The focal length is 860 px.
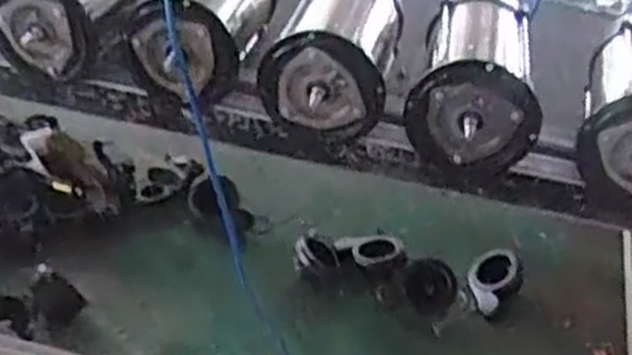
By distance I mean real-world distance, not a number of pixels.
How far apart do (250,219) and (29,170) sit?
22.17 inches

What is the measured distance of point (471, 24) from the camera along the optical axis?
1.069m

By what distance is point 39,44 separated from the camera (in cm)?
103.4

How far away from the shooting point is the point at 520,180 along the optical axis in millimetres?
1009

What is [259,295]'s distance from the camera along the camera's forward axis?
6.623 feet

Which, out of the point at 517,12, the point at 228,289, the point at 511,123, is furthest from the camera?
the point at 228,289

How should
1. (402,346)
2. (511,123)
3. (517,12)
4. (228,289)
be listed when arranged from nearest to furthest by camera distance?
(511,123), (517,12), (402,346), (228,289)

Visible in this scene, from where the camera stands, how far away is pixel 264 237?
2.068 meters

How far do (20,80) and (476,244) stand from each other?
120.4 centimetres

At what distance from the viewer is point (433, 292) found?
197.3cm

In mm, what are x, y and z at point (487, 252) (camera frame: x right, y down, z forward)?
(395, 172, 1997)

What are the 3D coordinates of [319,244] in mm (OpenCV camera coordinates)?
(9, 161, 2068)

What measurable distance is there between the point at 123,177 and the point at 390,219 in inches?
26.92

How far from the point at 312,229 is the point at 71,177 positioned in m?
0.619

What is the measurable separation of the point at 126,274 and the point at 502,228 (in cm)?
92.3

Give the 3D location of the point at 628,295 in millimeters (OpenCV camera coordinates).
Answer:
(670, 254, 1864)

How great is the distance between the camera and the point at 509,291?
1.969 metres

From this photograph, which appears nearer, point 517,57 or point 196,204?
point 517,57

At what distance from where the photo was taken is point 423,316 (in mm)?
1942

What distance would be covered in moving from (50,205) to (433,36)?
1.315m

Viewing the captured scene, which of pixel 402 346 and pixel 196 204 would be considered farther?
pixel 196 204

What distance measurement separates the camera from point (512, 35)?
1.031 meters

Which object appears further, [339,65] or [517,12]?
[517,12]
